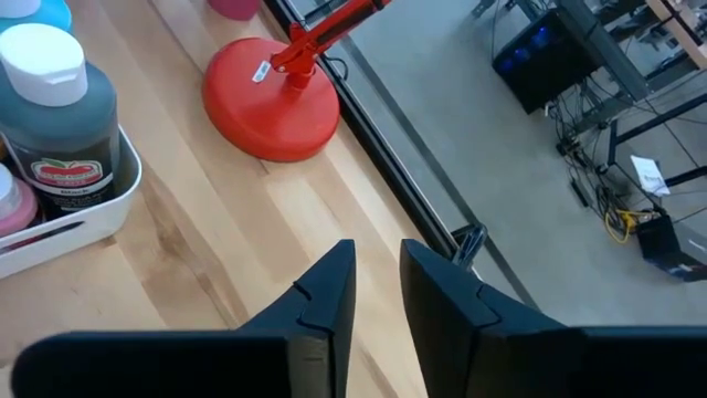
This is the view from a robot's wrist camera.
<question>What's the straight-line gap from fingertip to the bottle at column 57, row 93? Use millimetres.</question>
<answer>156 mm</answer>
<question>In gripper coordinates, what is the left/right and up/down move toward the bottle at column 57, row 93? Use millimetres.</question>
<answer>137 mm to the left, 43 mm up</answer>
